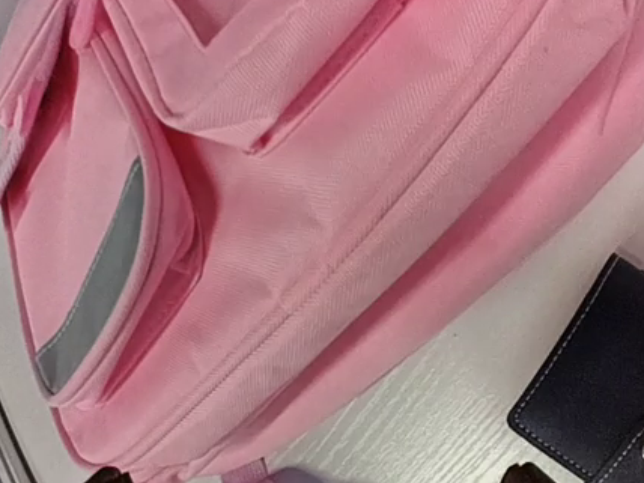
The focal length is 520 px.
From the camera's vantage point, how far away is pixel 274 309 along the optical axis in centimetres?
13.2

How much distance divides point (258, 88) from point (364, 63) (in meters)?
0.026

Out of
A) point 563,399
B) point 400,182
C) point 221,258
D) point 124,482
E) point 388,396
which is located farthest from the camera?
point 388,396

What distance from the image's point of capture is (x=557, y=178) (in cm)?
14.6

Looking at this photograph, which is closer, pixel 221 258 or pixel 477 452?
pixel 221 258

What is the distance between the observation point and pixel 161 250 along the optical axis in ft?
0.440

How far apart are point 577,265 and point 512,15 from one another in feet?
0.389

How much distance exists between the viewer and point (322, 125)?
12.2 cm

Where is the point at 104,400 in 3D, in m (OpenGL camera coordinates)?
(-0.072, -0.053, -0.156)

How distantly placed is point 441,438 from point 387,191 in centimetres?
13.5

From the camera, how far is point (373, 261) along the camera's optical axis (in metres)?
0.125

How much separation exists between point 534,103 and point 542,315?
105mm

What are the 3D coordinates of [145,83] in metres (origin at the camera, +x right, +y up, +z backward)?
(-0.051, 0.046, -0.140)

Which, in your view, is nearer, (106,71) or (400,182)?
(400,182)

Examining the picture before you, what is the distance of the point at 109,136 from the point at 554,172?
14.1 cm

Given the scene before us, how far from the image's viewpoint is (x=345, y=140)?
0.393 feet

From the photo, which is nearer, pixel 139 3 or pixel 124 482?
pixel 124 482

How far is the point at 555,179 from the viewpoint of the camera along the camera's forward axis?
14.6 cm

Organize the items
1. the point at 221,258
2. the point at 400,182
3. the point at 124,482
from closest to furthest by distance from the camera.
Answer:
the point at 124,482 < the point at 400,182 < the point at 221,258

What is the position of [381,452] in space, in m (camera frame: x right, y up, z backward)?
(0.027, -0.095, -0.220)

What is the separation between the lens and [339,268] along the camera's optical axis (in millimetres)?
126

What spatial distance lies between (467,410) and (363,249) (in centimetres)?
11.6

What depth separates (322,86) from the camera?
12.1 cm
